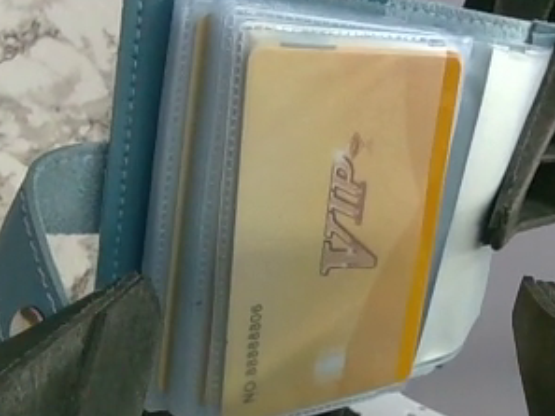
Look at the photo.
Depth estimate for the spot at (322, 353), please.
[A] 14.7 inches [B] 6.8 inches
B
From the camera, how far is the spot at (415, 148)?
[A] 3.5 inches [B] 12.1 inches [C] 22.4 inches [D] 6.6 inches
D
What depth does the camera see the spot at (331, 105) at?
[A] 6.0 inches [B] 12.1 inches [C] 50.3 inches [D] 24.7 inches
A
